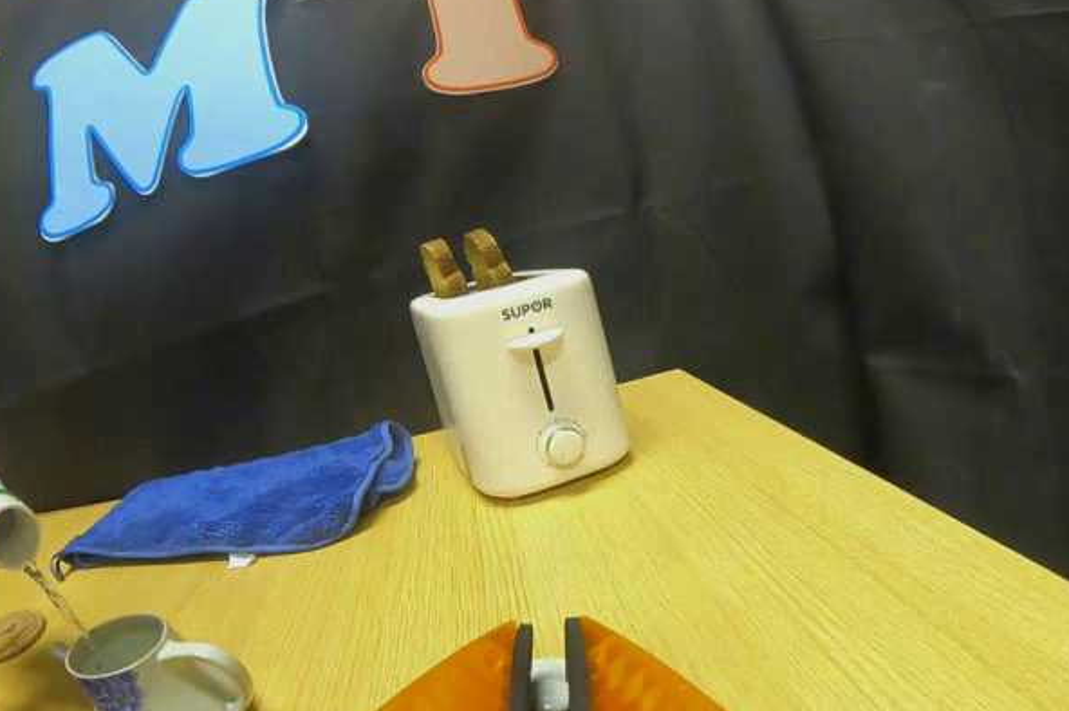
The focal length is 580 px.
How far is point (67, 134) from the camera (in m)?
0.484
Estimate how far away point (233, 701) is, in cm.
19.1
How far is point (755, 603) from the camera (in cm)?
22.6
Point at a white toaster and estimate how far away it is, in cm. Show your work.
Pixel: (515, 340)
Opposite edges: (438, 404), (609, 360)
Apparent span = sqrt((609 - 438)**2 + (404 - 360)**2) = 177 px
Physical span ~ 13.0 cm
Distance = focal length * physical span / apparent span = 580 * 13.0 / 177 = 42.6 cm
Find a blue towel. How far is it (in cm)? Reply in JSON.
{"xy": [266, 506], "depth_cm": 42.9}
